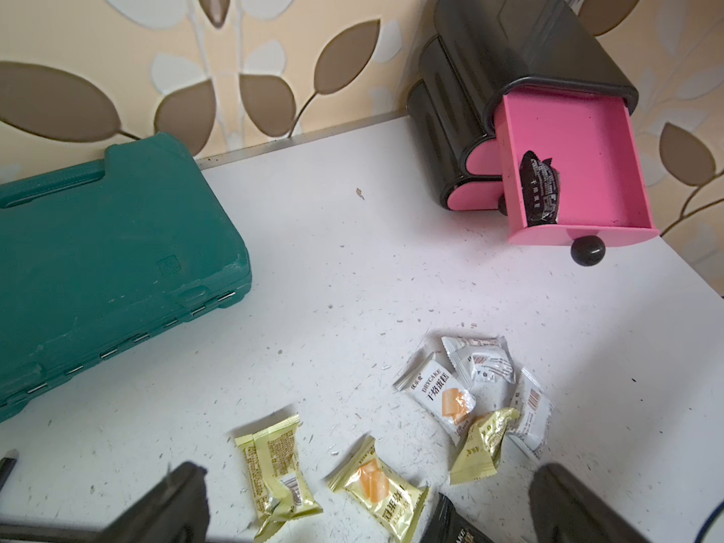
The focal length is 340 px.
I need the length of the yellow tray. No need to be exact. Yellow tray not visible.
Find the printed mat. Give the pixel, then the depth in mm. Printed mat not visible.
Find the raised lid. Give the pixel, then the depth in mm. Can't see any raised lid.
Where in the image can you see a stowed black packet? (541, 189)
